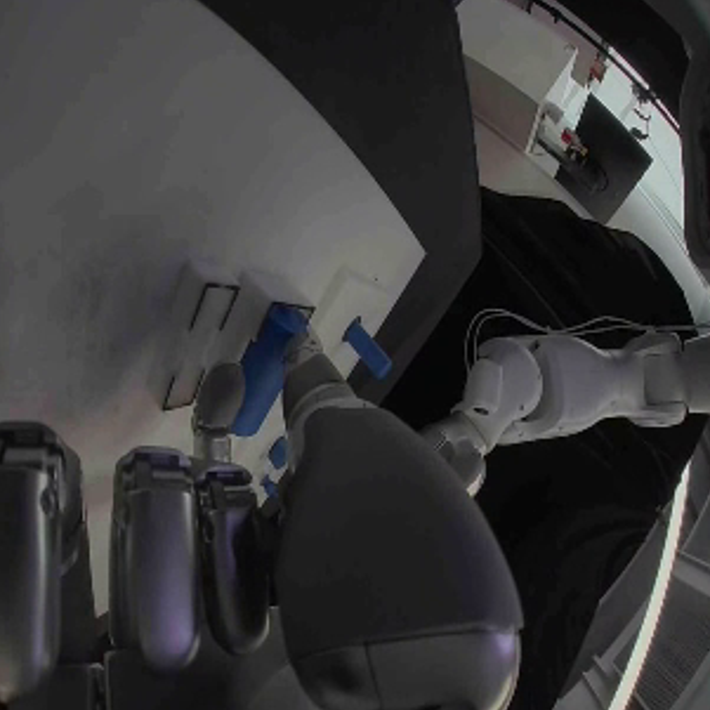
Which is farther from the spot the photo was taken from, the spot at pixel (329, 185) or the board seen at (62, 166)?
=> Looks like the spot at pixel (329, 185).
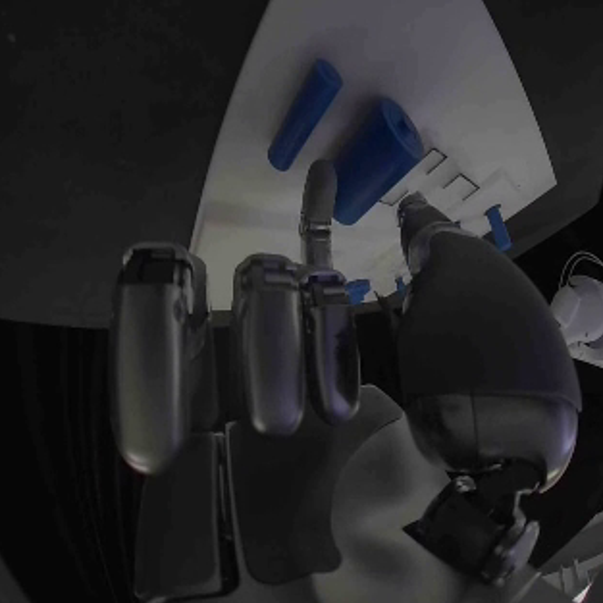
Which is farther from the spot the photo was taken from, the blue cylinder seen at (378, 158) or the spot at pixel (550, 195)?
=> Looks like the spot at pixel (550, 195).
